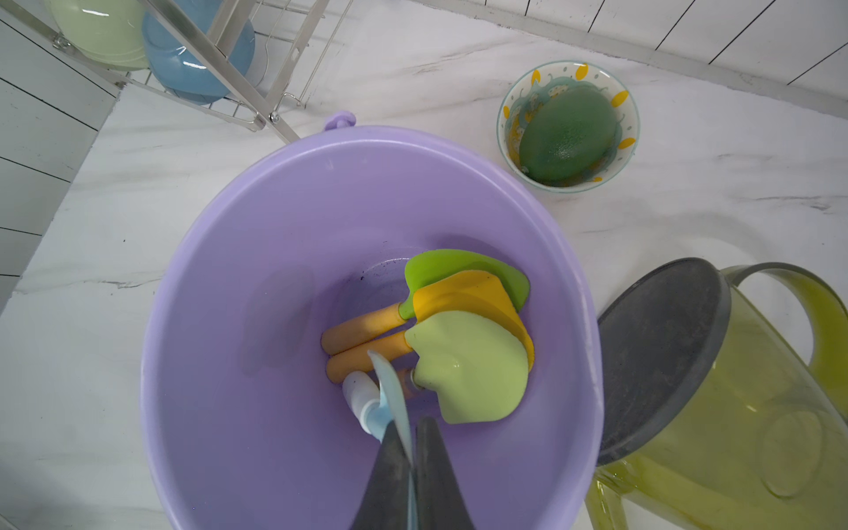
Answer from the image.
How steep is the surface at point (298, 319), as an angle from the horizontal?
80°
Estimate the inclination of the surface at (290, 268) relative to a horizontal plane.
85°
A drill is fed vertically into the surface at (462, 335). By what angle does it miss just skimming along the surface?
70°
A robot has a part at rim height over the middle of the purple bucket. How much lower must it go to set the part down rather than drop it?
17 cm
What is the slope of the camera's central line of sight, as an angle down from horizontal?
80°
